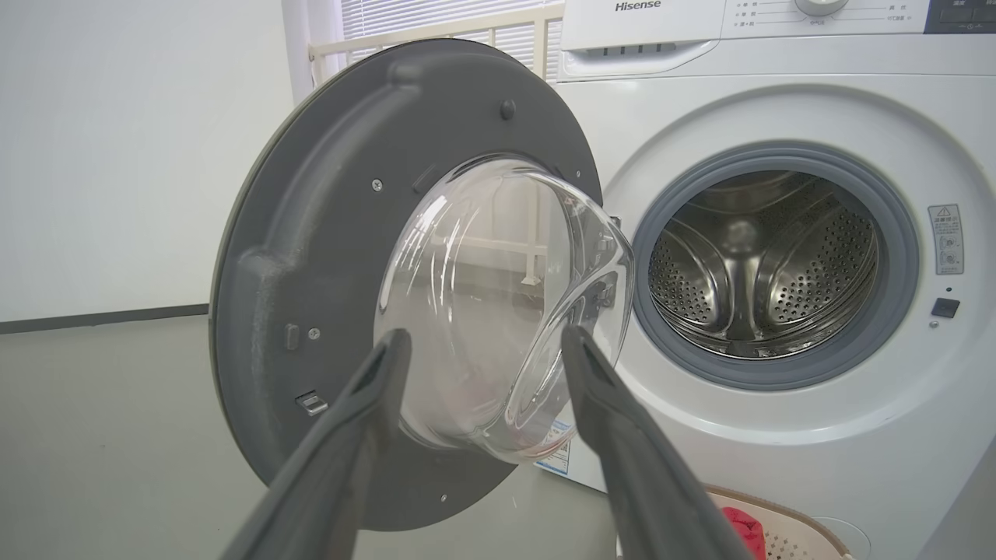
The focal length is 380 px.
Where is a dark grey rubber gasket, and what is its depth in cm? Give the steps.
Pixel: (790, 372)
Edges: (776, 143), (776, 390)
Span in pixels = 390 - 143 = 247 px
Physical span ≈ 33.9 cm
Depth = focal length · physical span / span in pixels = 380 · 33.9 / 247 = 52.2 cm
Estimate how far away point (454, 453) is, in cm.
38.2
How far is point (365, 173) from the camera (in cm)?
24.9
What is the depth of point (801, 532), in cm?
53.9
